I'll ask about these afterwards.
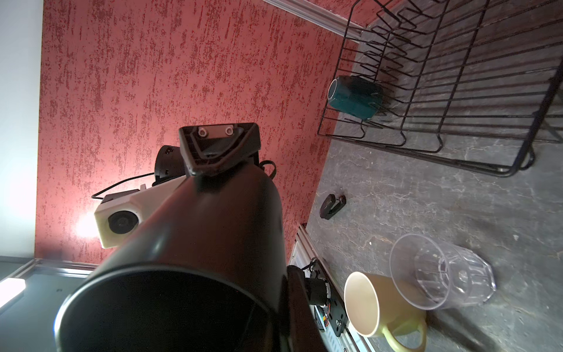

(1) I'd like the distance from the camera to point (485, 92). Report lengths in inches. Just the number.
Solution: 11.6
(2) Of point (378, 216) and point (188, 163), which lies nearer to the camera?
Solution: point (188, 163)
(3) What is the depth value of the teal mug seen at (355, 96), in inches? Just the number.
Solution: 18.2
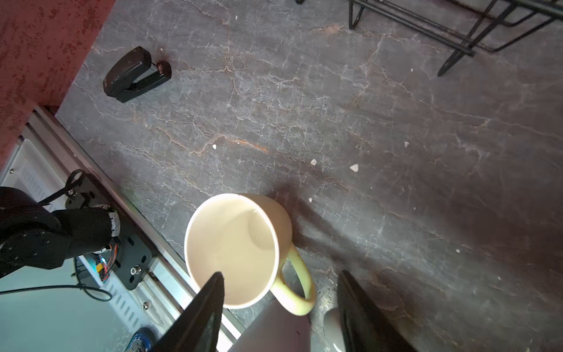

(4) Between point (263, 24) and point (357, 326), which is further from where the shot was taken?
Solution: point (263, 24)
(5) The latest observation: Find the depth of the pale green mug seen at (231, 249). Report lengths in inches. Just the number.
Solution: 8.2
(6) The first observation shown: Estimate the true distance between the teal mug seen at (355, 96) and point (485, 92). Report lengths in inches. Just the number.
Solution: 8.6
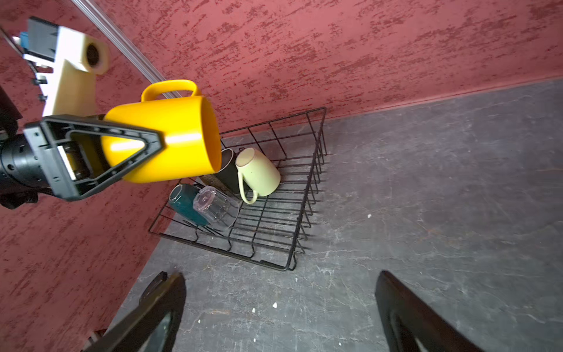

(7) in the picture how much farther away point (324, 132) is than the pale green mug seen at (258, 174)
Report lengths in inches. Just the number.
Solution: 4.4
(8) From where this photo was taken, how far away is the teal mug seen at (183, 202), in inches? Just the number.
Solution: 20.1
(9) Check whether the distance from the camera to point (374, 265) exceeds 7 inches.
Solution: yep
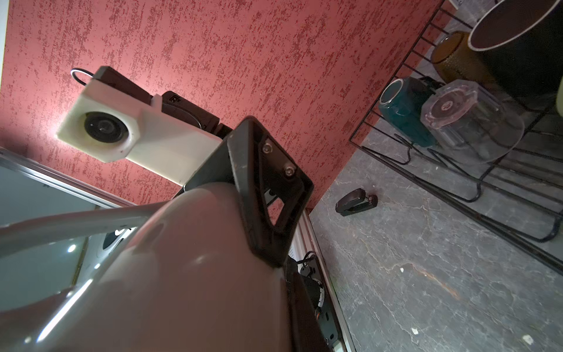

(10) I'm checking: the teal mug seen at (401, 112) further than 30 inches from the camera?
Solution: nope
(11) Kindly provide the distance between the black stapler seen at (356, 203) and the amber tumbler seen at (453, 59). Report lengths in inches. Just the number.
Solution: 11.6
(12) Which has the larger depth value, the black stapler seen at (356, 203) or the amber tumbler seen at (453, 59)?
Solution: black stapler
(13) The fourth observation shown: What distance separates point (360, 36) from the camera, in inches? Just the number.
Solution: 21.9
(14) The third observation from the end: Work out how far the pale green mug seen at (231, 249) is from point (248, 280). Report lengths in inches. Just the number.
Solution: 1.6
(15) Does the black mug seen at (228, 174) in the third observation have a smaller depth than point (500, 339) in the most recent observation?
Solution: nope
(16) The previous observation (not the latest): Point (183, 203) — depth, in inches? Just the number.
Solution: 20.1
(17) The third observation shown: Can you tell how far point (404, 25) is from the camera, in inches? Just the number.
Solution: 15.2
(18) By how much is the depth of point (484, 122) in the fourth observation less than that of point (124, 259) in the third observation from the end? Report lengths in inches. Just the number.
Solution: 2.0
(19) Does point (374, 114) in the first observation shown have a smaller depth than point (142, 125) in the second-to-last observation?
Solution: nope
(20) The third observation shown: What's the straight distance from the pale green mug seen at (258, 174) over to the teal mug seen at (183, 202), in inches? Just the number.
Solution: 8.4
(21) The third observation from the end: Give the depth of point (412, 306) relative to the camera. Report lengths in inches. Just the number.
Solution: 8.2
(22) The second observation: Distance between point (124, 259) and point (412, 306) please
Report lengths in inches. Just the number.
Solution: 15.3
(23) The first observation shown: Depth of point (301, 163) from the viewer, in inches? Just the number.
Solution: 31.9
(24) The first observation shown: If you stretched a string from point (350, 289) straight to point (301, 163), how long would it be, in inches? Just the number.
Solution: 20.1
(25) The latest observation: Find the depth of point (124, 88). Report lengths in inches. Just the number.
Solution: 4.7
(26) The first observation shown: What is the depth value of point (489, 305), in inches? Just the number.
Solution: 9.8
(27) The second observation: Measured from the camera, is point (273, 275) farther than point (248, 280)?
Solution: nope
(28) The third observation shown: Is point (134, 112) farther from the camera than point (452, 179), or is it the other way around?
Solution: point (452, 179)
